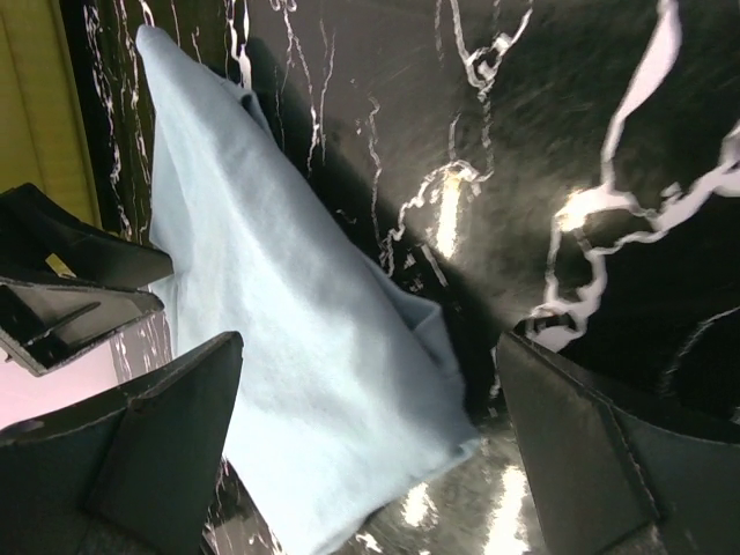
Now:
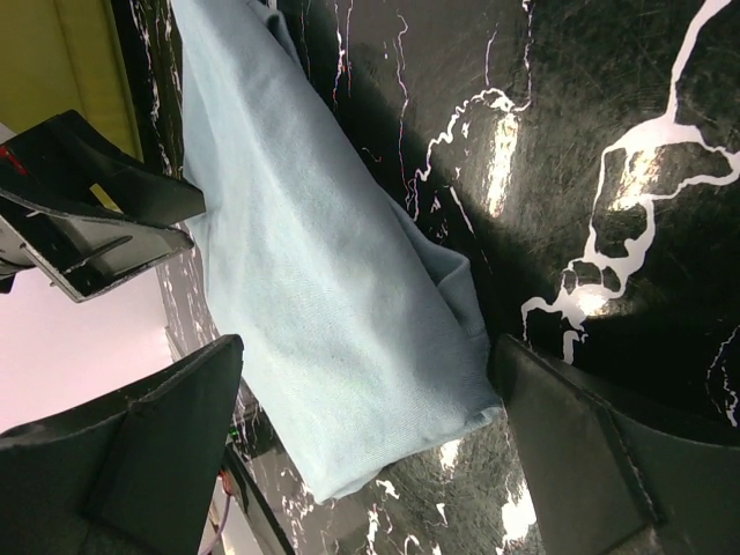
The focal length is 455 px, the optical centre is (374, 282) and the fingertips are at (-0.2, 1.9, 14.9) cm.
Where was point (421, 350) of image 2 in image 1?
[404, 391]
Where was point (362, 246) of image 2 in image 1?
[342, 299]
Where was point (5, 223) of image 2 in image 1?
out of view
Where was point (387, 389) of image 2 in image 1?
[371, 432]
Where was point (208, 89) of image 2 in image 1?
[182, 159]
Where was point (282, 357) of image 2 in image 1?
[260, 412]
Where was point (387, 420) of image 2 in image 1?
[373, 463]
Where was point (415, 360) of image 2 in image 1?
[398, 400]
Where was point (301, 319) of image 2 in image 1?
[279, 373]
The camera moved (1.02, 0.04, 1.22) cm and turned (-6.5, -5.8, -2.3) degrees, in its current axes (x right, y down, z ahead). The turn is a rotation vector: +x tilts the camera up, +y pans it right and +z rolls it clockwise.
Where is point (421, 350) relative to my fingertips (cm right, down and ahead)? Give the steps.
Same point in image 1: (404, 391)
Lens distortion: small
Without the rotation = (404, 391) rotated by (6.5, 5.8, 2.3) degrees = (446, 341)
Shift in x = 446 - 421 = 25 px
Pixels from centre = 446 - 374 = 72 px
Depth = (focal length × move right - pixels from centre × move ahead) / shift = (455 × 1.02 - 72 × 1.22) / 25 = (464.1 - 87.84) / 25 = 376.26 / 25 = 15.1 cm
Right of the camera = (x - centre x) × depth / focal length = (421 - 374) × 15.1 / 455 = 1.6 cm
Down from the camera = (y - centre y) × depth / focal length = (350 - 282) × 15.1 / 455 = 2.3 cm
From the fingertips = (right, down, depth) - fingertips = (1.6, 2.3, 15.1) - (-0.2, 1.9, 14.9) = (1.8, 0.4, 0.2) cm
Between the fingers? yes
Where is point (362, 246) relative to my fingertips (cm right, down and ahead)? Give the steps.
Same point in image 1: (342, 299)
Lens distortion: small
Without the rotation = (342, 299) rotated by (6.5, 5.8, 2.3) degrees = (389, 247)
Shift in x = 389 - 362 = 27 px
Pixels from centre = 389 - 374 = 15 px
Depth = (focal length × move right - pixels from centre × move ahead) / shift = (455 × 1.02 - 15 × 1.22) / 27 = (464.1 - 18.3) / 27 = 445.8 / 27 = 16.5 cm
Right of the camera = (x - centre x) × depth / focal length = (362 - 374) × 16.5 / 455 = -0.4 cm
Down from the camera = (y - centre y) × depth / focal length = (246 - 282) × 16.5 / 455 = -1.3 cm
From the fingertips = (right, down, depth) - fingertips = (-0.4, -1.3, 16.5) - (-0.2, 1.9, 14.9) = (-0.2, -3.2, 1.6) cm
Between the fingers? no
